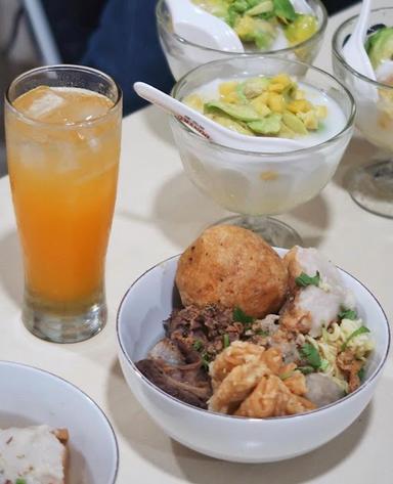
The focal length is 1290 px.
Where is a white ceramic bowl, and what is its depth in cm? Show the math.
Location: (232, 428)
Opposite edges: (120, 348), (357, 415)
Span in pixels = √((357 - 120)² + (415 - 348)²) = 246 px
True span ≈ 12.8 cm
Distance from the camera = focal length × true span / span in pixels = 1290 × 12.8 / 246 = 67.1 cm
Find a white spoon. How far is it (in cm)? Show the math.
Location: (214, 127)
Opposite edges: (134, 88), (302, 147)
Span in pixels = √((302 - 134)² + (147 - 88)²) = 178 px
True span ≈ 11.1 cm
Distance from the camera = focal length × true span / span in pixels = 1290 × 11.1 / 178 = 80.4 cm
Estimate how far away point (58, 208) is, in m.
0.74
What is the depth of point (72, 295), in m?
0.78
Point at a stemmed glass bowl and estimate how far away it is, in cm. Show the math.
Location: (260, 169)
Opposite edges: (248, 58), (274, 245)
Span in pixels = √((274 - 248)² + (245 - 58)²) = 189 px
True span ≈ 11.9 cm
Distance from the camera = focal length × true span / span in pixels = 1290 × 11.9 / 189 = 81.2 cm
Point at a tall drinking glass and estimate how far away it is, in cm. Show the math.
Location: (62, 194)
Opposite edges: (62, 66), (64, 342)
Span in pixels = √((64 - 62)² + (342 - 66)²) = 276 px
True span ≈ 16.0 cm
Distance from the camera = focal length × true span / span in pixels = 1290 × 16.0 / 276 = 74.8 cm
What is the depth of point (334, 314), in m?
0.73
